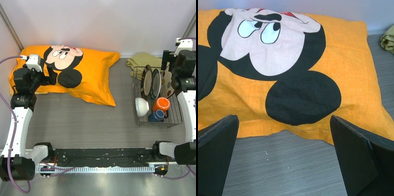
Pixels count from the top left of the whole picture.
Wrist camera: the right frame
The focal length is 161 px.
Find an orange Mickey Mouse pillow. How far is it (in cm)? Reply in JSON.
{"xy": [352, 69], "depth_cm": 35.7}
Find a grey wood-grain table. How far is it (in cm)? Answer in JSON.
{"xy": [291, 163], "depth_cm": 40.7}
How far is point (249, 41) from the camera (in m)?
0.342
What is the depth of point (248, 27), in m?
0.354
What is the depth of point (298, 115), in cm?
35.4
